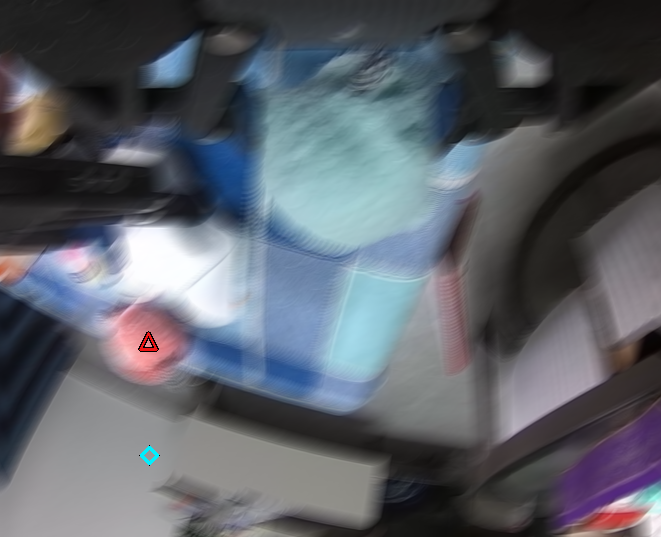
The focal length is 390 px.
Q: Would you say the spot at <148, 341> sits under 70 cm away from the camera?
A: yes
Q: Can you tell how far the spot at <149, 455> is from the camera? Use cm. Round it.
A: around 136 cm
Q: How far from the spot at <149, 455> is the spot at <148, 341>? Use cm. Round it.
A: around 140 cm
